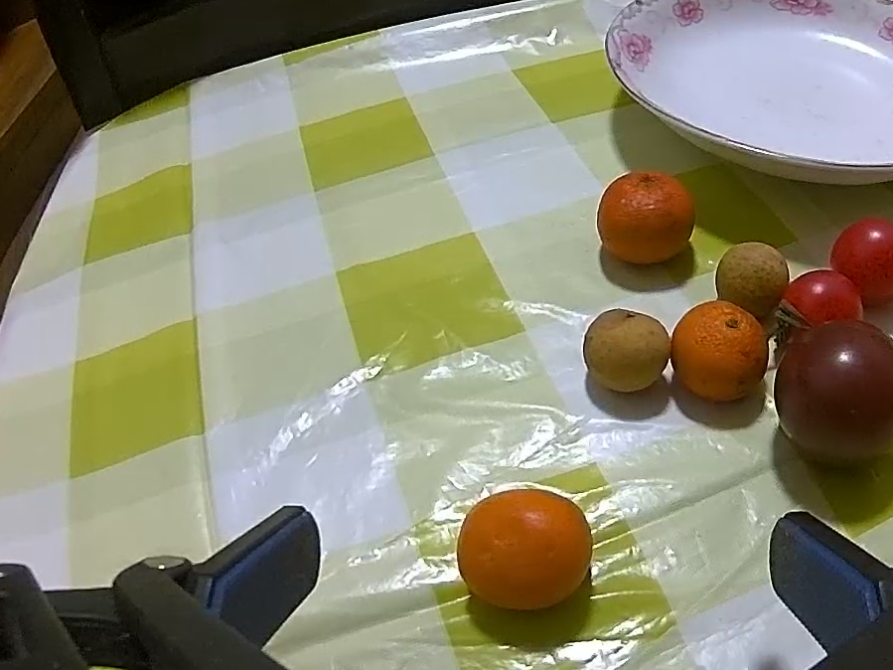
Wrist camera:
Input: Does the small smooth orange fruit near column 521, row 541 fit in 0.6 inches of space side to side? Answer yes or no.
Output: No.
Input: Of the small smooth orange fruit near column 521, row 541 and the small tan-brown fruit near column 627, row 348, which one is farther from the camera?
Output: Looks like the small tan-brown fruit.
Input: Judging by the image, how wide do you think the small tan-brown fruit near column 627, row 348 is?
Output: Somewhere near 1.0 inches.
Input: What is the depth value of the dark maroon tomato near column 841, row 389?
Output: 7.1 inches from the camera.
